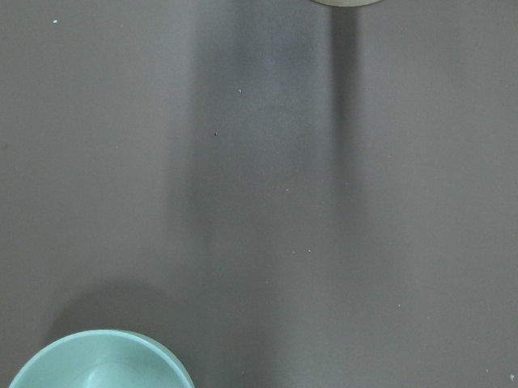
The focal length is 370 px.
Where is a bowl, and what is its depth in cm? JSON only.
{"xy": [114, 359], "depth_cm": 28.6}
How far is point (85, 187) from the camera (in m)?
0.317
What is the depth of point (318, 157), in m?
0.316
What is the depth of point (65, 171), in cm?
31.9
